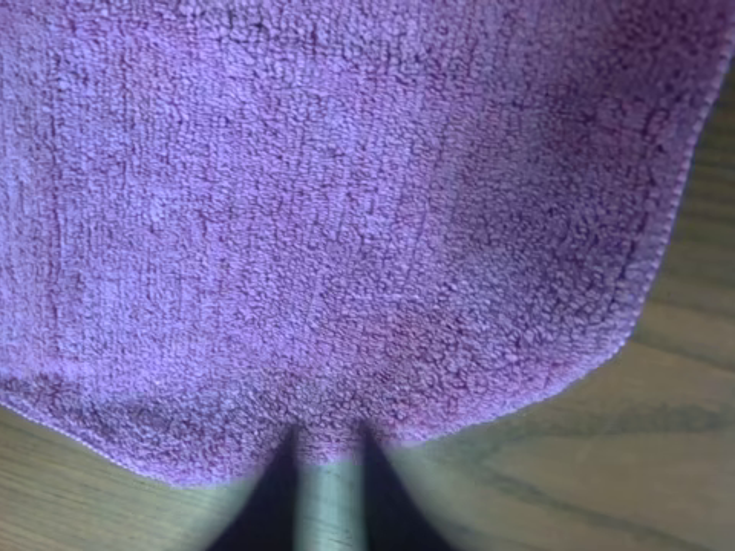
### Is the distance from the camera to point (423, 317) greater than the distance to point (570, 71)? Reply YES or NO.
YES

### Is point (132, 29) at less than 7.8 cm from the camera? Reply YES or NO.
NO

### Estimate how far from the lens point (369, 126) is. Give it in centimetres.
13.1 cm from the camera.

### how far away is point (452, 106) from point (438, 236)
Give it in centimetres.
3.4 cm or so.

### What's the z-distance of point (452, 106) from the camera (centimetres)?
Around 12.7 cm.

